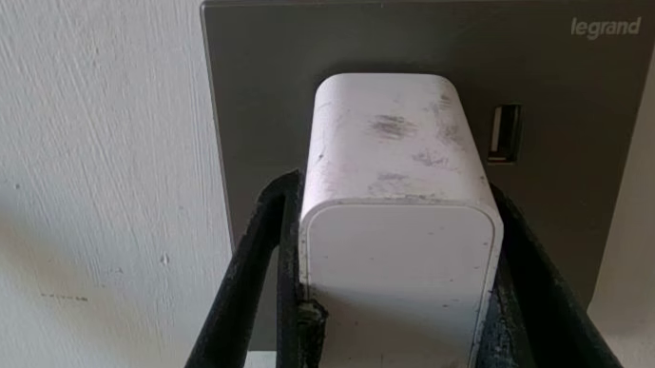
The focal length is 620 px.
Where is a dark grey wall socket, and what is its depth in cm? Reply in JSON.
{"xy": [575, 119], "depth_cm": 11.5}
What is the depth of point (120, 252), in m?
0.149
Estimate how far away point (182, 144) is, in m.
0.133
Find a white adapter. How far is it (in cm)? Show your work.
Location: (399, 270)
Edges: (299, 272), (495, 272)
Span in pixels = 495 - 299 = 196 px
True span: about 2.7 cm
Depth = focal length * true span / span in pixels = 620 * 2.7 / 196 = 8.5 cm
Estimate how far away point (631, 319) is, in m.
0.154
